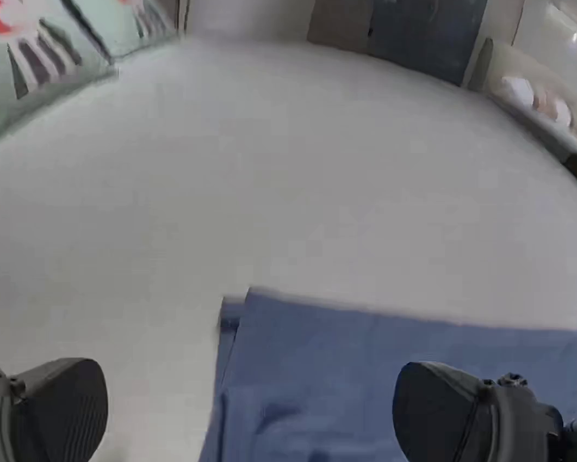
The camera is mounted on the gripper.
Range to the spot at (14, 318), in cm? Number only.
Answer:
16.8
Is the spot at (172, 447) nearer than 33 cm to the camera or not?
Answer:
yes
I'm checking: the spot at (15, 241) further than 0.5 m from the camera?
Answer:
no
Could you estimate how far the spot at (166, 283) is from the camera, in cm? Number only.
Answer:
23.1
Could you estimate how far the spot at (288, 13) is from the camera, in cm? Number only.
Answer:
226.2
